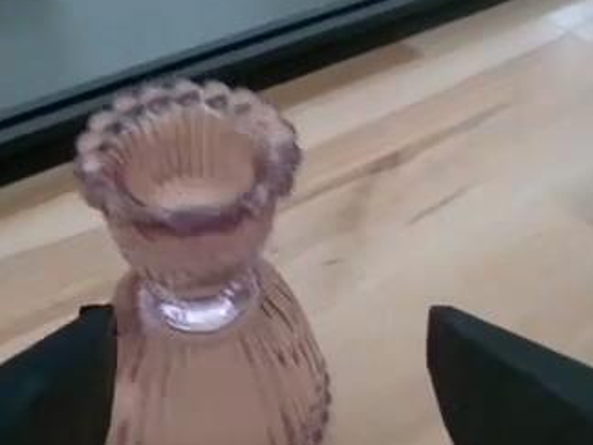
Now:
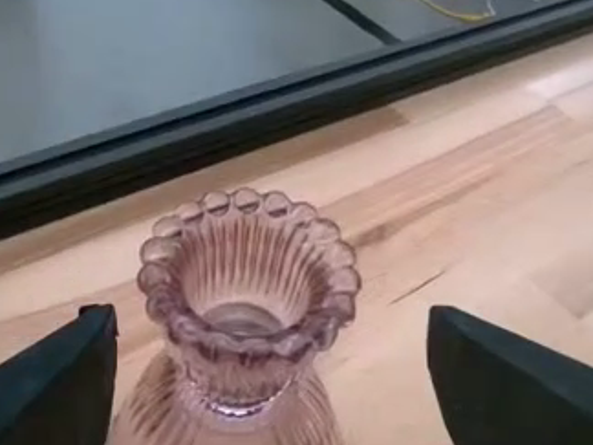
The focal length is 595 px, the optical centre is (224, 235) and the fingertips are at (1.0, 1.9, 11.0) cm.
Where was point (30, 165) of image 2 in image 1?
[45, 106]
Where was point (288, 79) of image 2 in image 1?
[298, 17]
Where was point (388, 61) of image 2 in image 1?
out of view
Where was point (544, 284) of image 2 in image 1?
[564, 200]
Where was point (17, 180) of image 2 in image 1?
[33, 120]
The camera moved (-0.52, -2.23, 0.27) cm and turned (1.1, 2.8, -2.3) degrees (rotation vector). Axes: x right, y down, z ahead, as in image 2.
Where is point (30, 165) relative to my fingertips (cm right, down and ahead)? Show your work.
In image 1: (45, 106)
Lens distortion: small
With the camera's turn undone = (45, 106) rotated by (-1.1, -2.8, 2.3) degrees = (19, 108)
Disparity in y = 108 − 165 = -57 px
Pixels from centre = 108 − 235 = -127 px
Depth = (focal length × move down − pixels from centre × move ahead) / disparity = (595 × (-2.23) − (-127) × 0.27) / (-57) = (-1326.85 − (-34.29)) / (-57) = -1292.56 / (-57) = 22.7 cm
Right of the camera = (x − centre x) × depth / focal length = (30 − 224) × 22.7 / 595 = -7.4 cm
Down from the camera = (y − centre y) × depth / focal length = (165 − 235) × 22.7 / 595 = -2.7 cm
From the fingertips = (right, down, depth) − fingertips = (-7.4, -2.7, 22.7) − (1.0, 1.9, 11.0) = (-8.4, -4.6, 11.7) cm
Is that point where the fingertips would close? no
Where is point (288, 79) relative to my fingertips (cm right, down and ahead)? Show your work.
In image 1: (298, 17)
Lens distortion: small
With the camera's turn undone = (298, 17) rotated by (-1.1, -2.8, 2.3) degrees = (277, 33)
Disparity in y = 33 − 79 = -46 px
Pixels from centre = 33 − 235 = -202 px
Depth = (focal length × move down − pixels from centre × move ahead) / disparity = (595 × (-2.23) − (-202) × 0.27) / (-46) = (-1326.85 − (-54.54)) / (-46) = -1272.31 / (-46) = 27.7 cm
Right of the camera = (x − centre x) × depth / focal length = (288 − 224) × 27.7 / 595 = 3.0 cm
Down from the camera = (y − centre y) × depth / focal length = (79 − 235) × 27.7 / 595 = -7.3 cm
From the fingertips = (right, down, depth) − fingertips = (3.0, -7.3, 27.7) − (1.0, 1.9, 11.0) = (2.0, -9.2, 16.7) cm
Is that point where the fingertips would close? no
